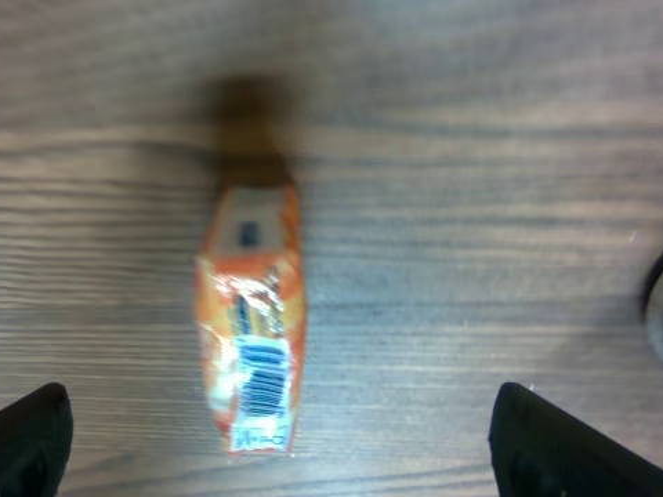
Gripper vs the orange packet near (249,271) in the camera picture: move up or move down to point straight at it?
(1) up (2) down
1
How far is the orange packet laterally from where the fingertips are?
5 mm to the left
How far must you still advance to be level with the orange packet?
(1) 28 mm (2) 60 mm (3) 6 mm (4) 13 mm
1
